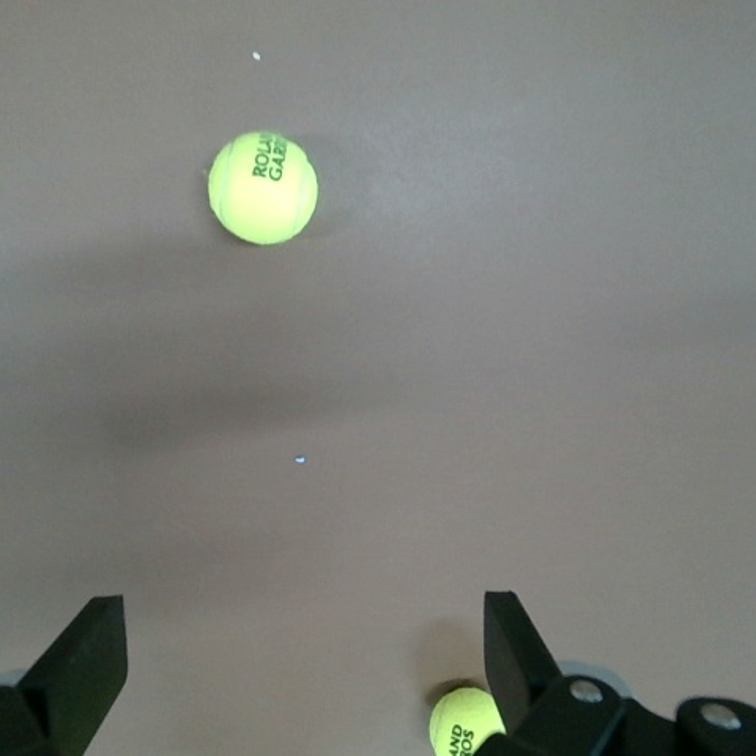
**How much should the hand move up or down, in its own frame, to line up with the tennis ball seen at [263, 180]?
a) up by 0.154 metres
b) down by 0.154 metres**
a

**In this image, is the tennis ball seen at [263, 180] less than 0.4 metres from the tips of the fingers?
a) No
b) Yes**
b

